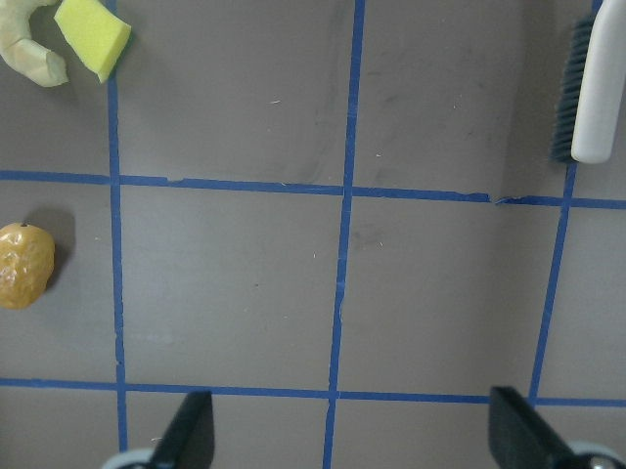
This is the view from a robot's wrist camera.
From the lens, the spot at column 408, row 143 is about 47 cm away.
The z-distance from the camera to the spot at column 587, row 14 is 45 cm.
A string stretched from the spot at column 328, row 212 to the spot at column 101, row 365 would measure 32 cm.
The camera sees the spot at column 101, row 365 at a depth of 52 cm.
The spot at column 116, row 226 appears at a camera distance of 49 cm.
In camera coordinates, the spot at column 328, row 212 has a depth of 49 cm.
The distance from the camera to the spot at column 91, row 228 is 49 cm.
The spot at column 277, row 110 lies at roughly 46 cm from the camera.
